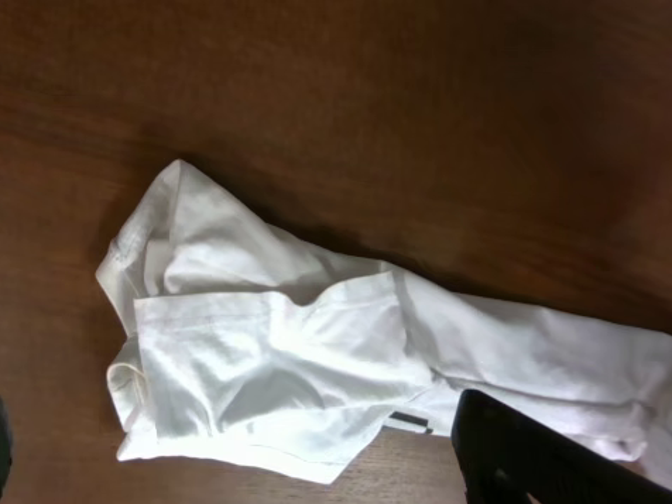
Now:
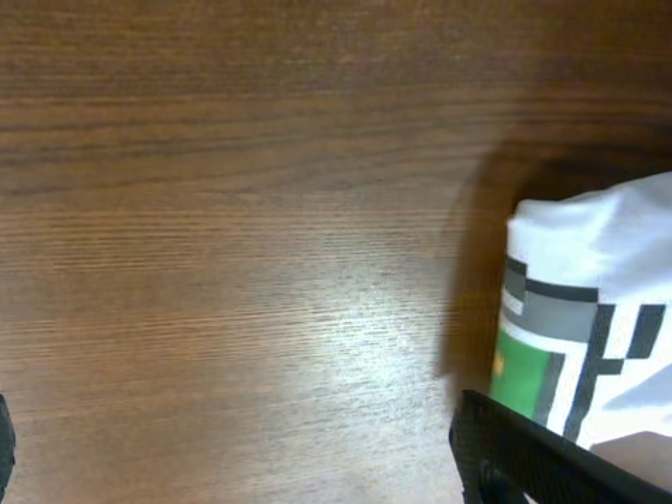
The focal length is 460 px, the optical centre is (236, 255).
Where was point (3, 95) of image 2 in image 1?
[262, 155]
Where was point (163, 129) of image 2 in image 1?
[332, 192]
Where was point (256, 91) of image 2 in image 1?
[381, 184]
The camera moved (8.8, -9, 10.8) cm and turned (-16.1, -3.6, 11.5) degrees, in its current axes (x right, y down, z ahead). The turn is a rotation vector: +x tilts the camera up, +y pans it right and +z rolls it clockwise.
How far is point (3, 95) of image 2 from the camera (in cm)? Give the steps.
Match in image 1: (262, 155)
Lens distortion: small
With the camera's turn undone = (262, 155) rotated by (16.1, 3.6, -11.5) degrees = (259, 0)
Shift in x = 259 − 3 = 256 px
Pixels from centre = 259 − 236 = 23 px
Depth = (focal length × move right − pixels from centre × move ahead) ÷ shift = (460 × 8.8 − 23 × 10.8) ÷ 256 = (4048 − 248.4) ÷ 256 = 3799.6 ÷ 256 = 14.8 cm
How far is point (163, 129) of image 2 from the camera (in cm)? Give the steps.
Match in image 1: (332, 192)
Lens distortion: small
With the camera's turn undone = (332, 192) rotated by (16.1, 3.6, -11.5) degrees = (343, 26)
Shift in x = 343 − 163 = 180 px
Pixels from centre = 343 − 236 = 107 px
Depth = (focal length × move right − pixels from centre × move ahead) ÷ shift = (460 × 8.8 − 107 × 10.8) ÷ 180 = (4048 − 1155.6) ÷ 180 = 2892.4 ÷ 180 = 16.1 cm
